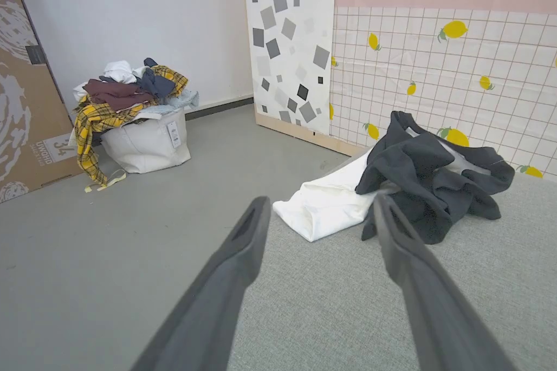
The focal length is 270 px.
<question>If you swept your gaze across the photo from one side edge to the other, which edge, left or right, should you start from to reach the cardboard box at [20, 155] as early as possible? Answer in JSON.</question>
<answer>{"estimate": "left"}</answer>
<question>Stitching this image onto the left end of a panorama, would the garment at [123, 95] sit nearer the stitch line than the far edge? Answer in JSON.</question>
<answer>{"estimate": "no"}</answer>
